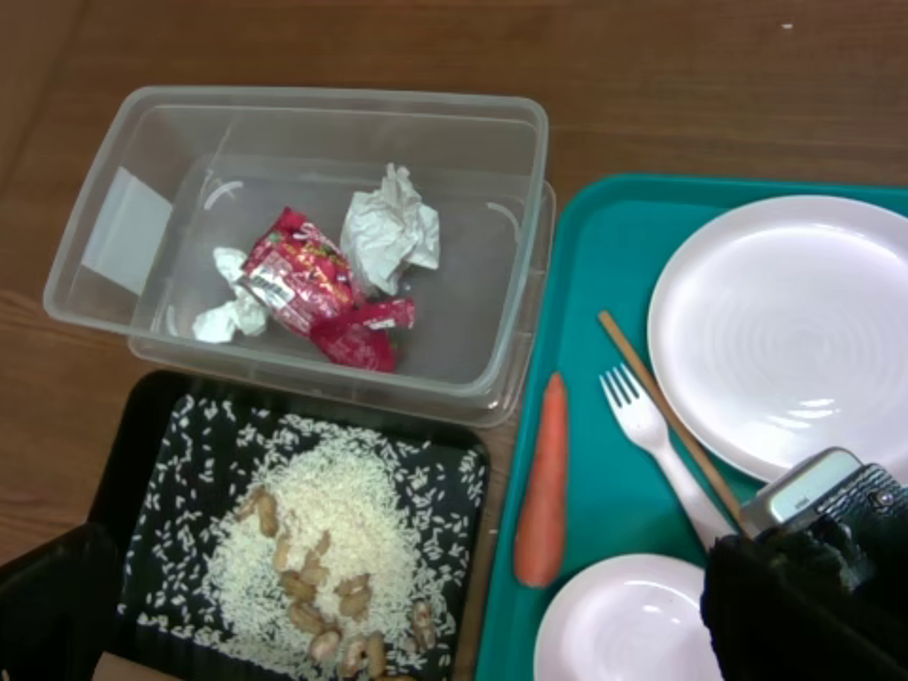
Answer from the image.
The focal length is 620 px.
Q: What side-to-side motion aligns the claw with the plate at (825, 330) (inches)? Roughly is fine. Answer in JSON. Use signs: + is left.
A: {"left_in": -10}
Q: right shift needed to reach the white fork at (636, 415)? Answer in JSON.
A: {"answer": true}
Q: Nearest to the fingers out of the orange carrot at (540, 538) and the black tray at (140, 644)? Answer in JSON.
A: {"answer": "orange carrot"}
Q: Is the teal tray at (632, 216) right of the gripper or left of it? Answer in JSON.
A: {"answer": "right"}
